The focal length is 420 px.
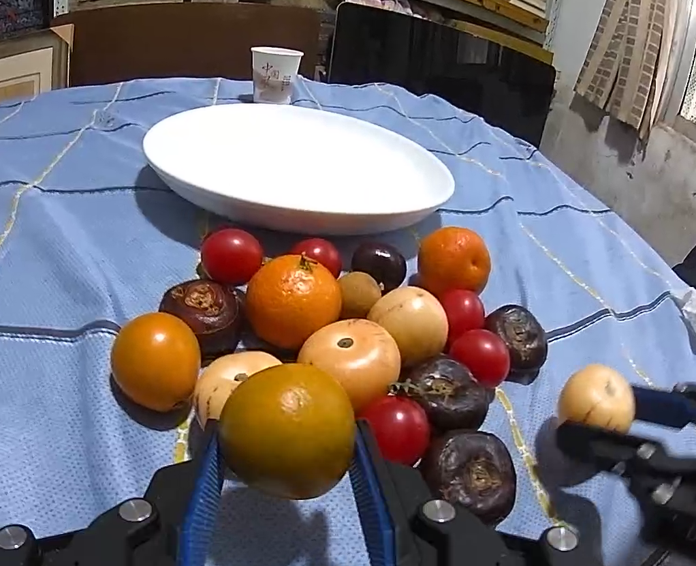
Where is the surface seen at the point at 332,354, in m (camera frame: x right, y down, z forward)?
(-0.006, 0.029, 0.167)

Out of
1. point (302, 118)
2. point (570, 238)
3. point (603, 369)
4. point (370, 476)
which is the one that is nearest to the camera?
point (370, 476)

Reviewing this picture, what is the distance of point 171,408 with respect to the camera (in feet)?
0.490

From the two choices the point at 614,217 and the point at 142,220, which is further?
the point at 614,217

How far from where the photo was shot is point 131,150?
0.358 meters

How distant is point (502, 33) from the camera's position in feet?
4.681

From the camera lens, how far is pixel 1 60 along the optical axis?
0.852 metres

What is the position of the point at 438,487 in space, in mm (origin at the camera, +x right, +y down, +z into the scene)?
(35, 73, 139)

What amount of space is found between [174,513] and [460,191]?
417mm

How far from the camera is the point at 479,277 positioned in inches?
9.57

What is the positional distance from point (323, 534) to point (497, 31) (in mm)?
1885

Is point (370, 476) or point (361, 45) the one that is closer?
point (370, 476)

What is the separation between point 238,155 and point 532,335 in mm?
287

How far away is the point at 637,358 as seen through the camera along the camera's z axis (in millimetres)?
262

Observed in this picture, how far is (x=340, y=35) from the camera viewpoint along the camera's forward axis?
4.018 feet

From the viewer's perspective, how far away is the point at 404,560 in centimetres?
6.1

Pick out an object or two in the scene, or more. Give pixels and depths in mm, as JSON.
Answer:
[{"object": "greenish-orange mandarin", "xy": [286, 429], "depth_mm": 90}]

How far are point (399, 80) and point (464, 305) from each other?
4.467 feet
